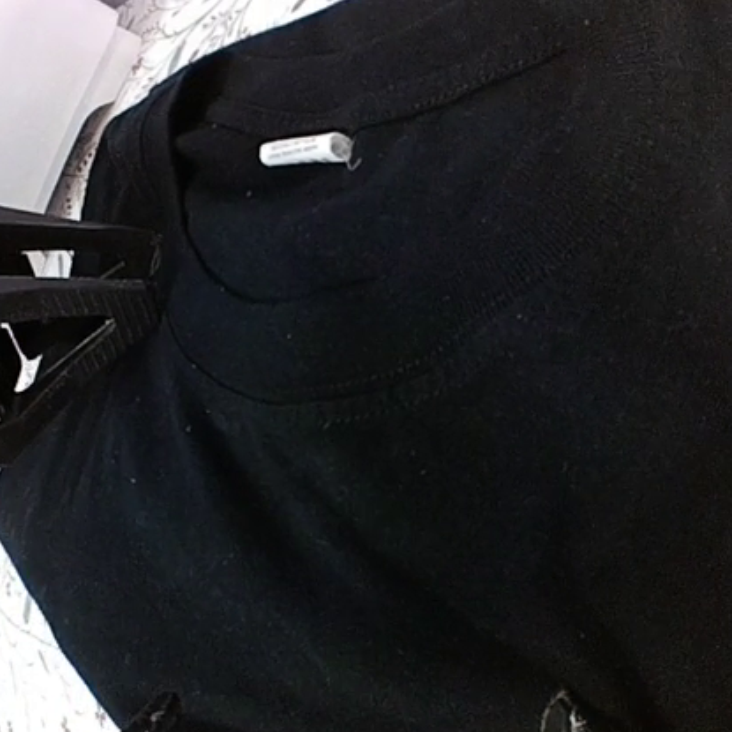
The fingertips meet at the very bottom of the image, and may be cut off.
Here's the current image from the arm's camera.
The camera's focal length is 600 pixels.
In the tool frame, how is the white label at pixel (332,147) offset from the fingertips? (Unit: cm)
0.7 left, 8.7 up, 9.0 forward
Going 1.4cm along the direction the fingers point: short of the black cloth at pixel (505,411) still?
Yes.
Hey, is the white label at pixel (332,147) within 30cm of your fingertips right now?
Yes.
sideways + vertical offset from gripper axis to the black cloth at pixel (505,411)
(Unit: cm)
2.3 right, 4.5 up
